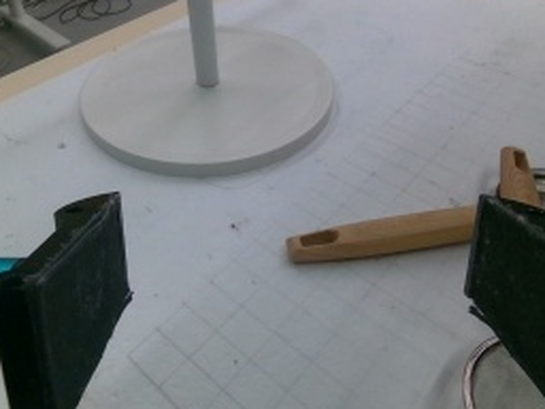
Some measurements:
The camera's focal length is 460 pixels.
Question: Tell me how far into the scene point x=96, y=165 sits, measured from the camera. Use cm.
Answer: The range from the camera to point x=96, y=165 is 32.6 cm.

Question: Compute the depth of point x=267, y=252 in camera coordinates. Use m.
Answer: Point x=267, y=252 sits 0.276 m from the camera.

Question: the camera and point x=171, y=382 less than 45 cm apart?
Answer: Yes.

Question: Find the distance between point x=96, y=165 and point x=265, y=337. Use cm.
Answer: Point x=265, y=337 lies at a distance from point x=96, y=165 of about 17.9 cm.

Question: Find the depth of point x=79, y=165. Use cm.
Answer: Measured from the camera, point x=79, y=165 is 32.6 cm away.

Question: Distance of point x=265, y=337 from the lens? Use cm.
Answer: In camera coordinates, point x=265, y=337 has a depth of 23.8 cm.

